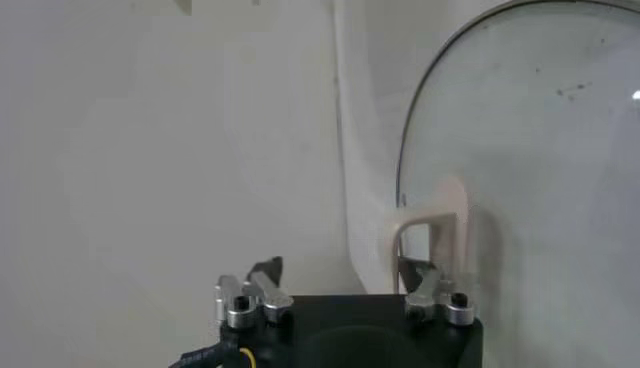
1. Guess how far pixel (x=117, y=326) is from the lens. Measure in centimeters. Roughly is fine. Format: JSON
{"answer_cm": 60}
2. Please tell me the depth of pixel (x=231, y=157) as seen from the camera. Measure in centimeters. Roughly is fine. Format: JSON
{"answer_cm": 58}
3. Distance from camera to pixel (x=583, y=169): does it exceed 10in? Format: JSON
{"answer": false}
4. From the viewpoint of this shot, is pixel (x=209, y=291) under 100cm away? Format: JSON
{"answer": true}
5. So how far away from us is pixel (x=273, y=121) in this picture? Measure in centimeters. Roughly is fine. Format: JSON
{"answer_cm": 58}
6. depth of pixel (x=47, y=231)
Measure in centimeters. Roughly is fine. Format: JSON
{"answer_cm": 54}
